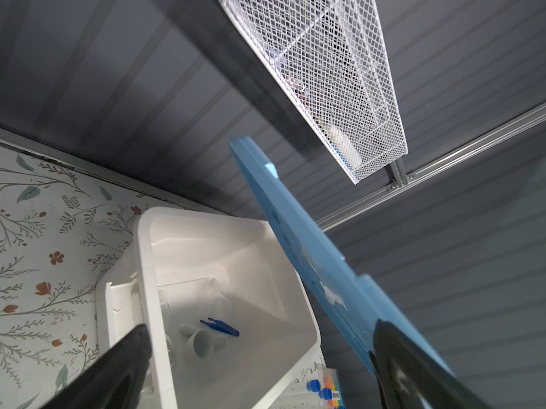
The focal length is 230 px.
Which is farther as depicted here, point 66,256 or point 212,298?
point 212,298

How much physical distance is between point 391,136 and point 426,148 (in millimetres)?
396

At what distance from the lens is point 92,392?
0.200ft

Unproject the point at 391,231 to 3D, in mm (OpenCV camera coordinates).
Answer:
(396, 84, 790)

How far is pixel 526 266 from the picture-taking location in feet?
1.962

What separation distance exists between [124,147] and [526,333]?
38.16 inches

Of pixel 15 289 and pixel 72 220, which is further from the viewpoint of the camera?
pixel 72 220

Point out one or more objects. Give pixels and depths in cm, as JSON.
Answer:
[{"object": "small white bowl", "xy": [198, 343], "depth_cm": 38.1}]

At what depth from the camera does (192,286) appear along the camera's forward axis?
1.499ft

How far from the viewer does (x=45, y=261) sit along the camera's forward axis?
0.287 meters

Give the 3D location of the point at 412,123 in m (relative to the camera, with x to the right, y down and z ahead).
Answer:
(0.335, -0.184, 0.573)

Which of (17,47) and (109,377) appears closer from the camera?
(109,377)

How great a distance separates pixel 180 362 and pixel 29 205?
31.3cm

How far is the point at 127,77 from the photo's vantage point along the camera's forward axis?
12.80 inches

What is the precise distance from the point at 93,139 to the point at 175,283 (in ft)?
0.923

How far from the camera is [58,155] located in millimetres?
369

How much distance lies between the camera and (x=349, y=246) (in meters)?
0.857

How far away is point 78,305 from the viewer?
0.295m
